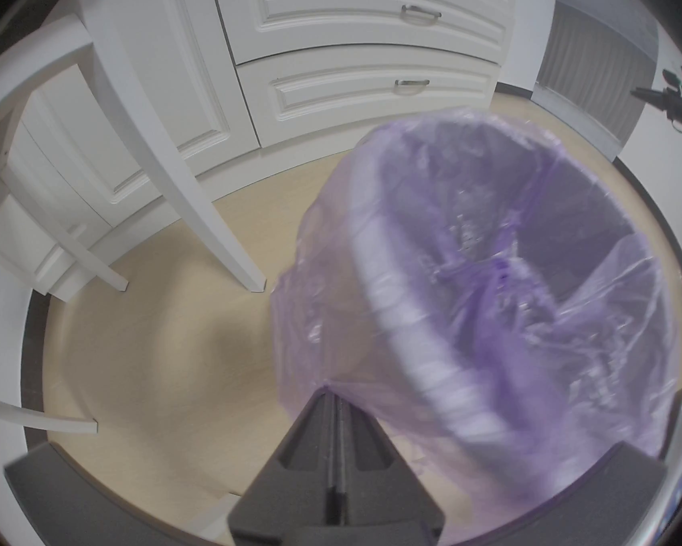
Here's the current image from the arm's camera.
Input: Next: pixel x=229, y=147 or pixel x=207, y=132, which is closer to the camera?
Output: Pixel x=207, y=132
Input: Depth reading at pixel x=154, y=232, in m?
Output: Roughly 0.411 meters
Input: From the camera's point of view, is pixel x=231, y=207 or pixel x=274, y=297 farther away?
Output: Pixel x=231, y=207
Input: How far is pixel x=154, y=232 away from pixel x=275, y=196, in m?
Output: Roughly 0.334 meters
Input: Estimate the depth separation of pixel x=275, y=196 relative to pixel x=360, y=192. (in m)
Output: Roughly 0.366 meters
